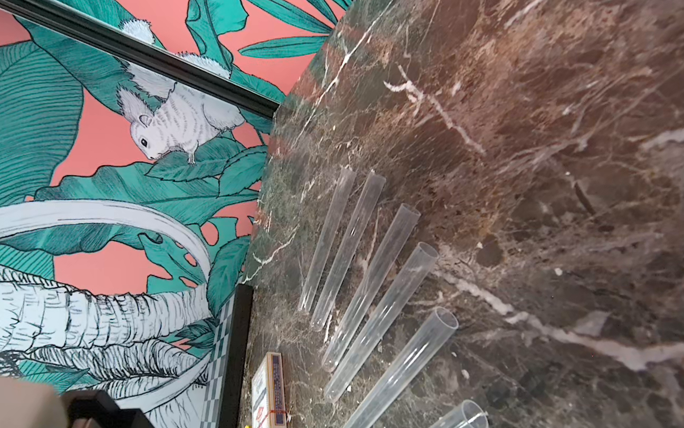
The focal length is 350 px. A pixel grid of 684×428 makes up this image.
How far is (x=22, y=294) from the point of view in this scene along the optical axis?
1.852 feet

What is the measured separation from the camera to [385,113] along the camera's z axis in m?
0.333

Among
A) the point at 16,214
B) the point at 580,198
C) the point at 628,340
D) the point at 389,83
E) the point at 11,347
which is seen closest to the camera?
the point at 628,340

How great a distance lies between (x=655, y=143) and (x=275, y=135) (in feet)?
2.096

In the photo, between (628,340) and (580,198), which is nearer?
(628,340)

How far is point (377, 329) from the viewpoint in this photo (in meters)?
0.252

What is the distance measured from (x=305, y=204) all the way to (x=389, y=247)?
0.225 m

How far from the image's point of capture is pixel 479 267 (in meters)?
0.191

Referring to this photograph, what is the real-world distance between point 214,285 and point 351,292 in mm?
496

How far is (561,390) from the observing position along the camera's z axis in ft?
0.449

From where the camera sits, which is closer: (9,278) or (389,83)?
(389,83)

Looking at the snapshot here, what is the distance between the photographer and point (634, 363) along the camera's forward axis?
120 millimetres

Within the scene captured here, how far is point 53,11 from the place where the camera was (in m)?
0.642

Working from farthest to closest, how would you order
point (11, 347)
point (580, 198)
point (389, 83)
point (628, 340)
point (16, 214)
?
point (16, 214), point (11, 347), point (389, 83), point (580, 198), point (628, 340)

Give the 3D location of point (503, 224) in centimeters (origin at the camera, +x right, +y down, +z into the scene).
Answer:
(8.4, 0.6, 18.5)

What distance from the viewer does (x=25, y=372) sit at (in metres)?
0.547

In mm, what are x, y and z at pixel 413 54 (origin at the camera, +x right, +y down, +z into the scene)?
(60, -122, 314)

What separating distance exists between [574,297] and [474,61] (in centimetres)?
15.7

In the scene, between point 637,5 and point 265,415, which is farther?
point 265,415

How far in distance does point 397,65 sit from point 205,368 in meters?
0.624

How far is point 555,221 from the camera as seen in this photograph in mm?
161

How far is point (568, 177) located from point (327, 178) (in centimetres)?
28.3

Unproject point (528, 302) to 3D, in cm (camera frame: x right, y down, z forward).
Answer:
(8.6, 3.8, 16.1)
